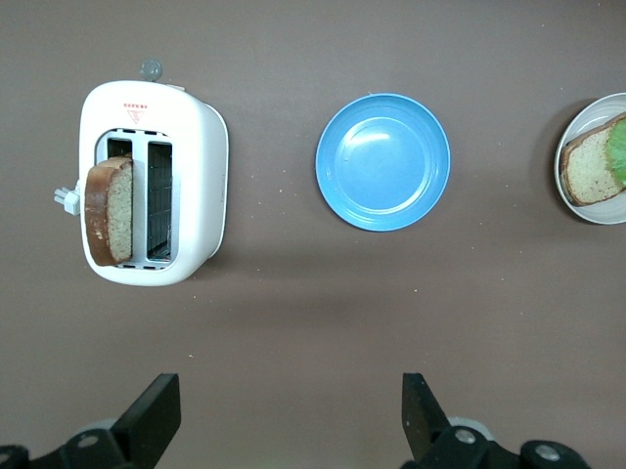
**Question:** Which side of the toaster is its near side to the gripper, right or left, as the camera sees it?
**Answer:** right

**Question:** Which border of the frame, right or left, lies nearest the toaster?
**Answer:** left

